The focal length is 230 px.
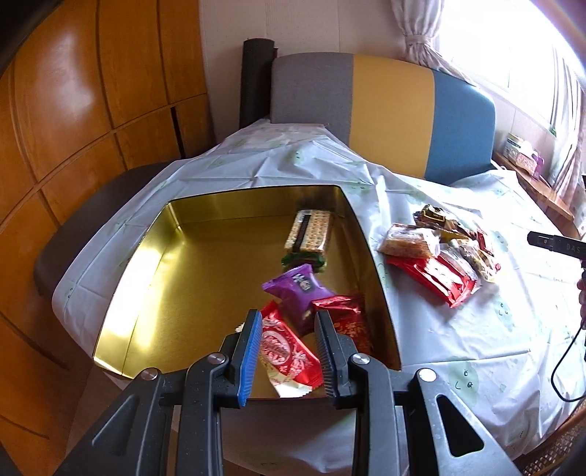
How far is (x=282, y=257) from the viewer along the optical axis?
0.946 ft

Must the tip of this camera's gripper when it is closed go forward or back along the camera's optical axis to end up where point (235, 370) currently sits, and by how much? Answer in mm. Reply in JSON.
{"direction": "back", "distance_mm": 61}

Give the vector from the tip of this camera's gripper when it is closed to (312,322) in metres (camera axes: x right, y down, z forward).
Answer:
(0.023, 0.026, 0.069)

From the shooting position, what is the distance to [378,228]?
1.030 feet

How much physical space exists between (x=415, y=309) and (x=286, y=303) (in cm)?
14.8

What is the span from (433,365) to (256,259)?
0.801 ft

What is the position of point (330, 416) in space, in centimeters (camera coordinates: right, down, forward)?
(3.7, 13.8, 15.5)

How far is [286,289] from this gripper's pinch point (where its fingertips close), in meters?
0.079

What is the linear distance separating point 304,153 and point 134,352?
507mm

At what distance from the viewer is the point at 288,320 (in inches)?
8.12

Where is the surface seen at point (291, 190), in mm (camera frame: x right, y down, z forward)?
(5, -96, 324)

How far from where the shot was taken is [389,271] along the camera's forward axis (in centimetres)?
26.4

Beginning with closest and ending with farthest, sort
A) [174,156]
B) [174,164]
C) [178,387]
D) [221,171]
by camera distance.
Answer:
[178,387], [221,171], [174,164], [174,156]

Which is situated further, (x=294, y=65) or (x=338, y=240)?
(x=294, y=65)

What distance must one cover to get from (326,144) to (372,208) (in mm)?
290

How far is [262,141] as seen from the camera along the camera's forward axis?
0.641 meters

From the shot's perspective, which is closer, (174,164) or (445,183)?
(174,164)

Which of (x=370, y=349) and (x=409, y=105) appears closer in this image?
(x=370, y=349)

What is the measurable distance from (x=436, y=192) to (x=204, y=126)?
4.345ft

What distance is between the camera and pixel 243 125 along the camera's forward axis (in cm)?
103.9

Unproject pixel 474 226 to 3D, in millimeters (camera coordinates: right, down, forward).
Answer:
(375, -60, 333)

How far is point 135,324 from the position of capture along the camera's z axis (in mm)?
222

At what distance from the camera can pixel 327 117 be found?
85.0cm

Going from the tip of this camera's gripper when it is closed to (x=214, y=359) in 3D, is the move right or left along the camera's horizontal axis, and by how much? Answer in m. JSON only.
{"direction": "left", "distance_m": 0.026}

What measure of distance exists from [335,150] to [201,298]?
490 millimetres

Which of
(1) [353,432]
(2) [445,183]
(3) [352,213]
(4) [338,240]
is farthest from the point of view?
(2) [445,183]

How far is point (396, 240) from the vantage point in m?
0.268
